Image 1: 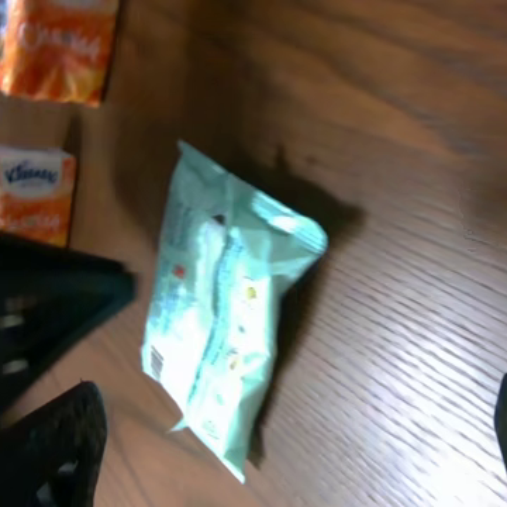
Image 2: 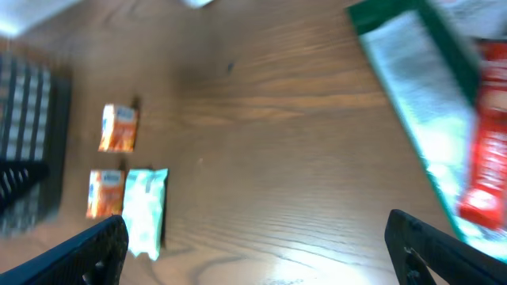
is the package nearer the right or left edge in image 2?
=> left
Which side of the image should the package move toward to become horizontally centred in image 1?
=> right
